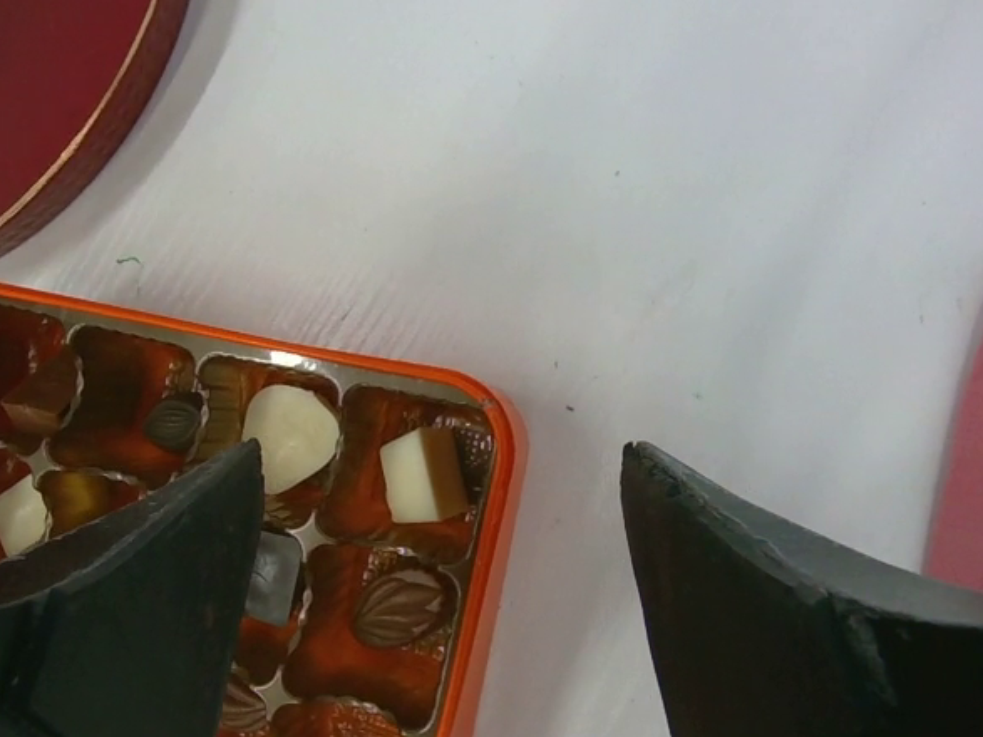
For the fingers to line up with the red plate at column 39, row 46, the hand should shift 15.2 cm left.
The side offset from the fingertips to the chocolate at column 399, row 615 works out to 1.2 cm left.
Relative to the end effector, the orange box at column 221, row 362 falls on the left.
To be level with the orange box, the gripper must still advance 5.2 cm.
Counting only the direction the gripper points, the red plate is ahead of the jaw tips by 18.4 cm.
